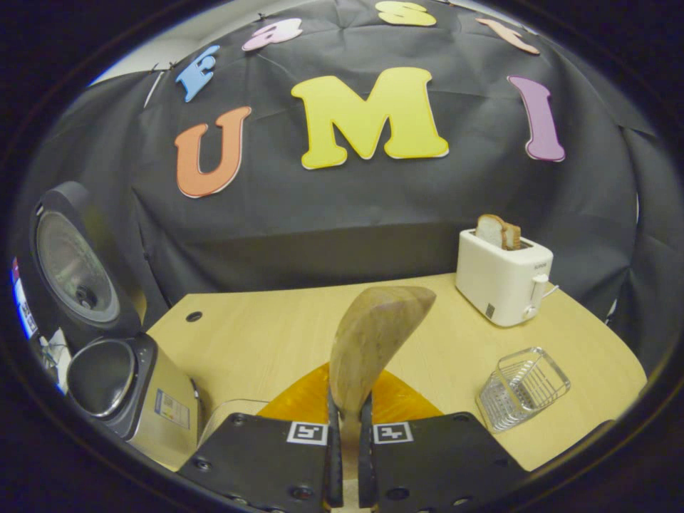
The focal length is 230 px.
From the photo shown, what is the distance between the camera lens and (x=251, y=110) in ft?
1.729

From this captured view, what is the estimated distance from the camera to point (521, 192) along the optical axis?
0.463 meters

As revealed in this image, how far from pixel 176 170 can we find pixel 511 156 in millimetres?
1009

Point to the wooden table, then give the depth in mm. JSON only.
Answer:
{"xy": [262, 342], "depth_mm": 437}

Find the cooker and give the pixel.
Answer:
(127,378)

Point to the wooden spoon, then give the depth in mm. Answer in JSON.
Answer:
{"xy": [377, 335], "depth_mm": 76}

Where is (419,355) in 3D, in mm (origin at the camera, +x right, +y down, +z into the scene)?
(134, 190, 354)

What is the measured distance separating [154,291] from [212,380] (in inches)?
28.72

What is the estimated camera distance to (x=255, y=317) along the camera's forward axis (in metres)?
0.536

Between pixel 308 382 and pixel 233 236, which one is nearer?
pixel 308 382

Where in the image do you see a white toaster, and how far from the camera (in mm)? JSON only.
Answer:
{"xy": [504, 281], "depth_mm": 350}

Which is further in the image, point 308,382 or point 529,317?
point 529,317

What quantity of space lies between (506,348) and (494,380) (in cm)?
15.7

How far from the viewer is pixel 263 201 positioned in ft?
1.989

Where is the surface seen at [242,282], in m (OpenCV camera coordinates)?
(-0.330, 0.091, 0.725)

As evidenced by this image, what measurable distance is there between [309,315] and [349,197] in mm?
338

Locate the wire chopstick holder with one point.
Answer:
[522, 389]

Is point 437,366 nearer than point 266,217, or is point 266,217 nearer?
point 437,366

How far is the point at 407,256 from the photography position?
604 millimetres

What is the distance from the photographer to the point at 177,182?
624mm

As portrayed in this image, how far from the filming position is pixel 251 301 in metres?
0.619

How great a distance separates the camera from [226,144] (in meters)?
0.569
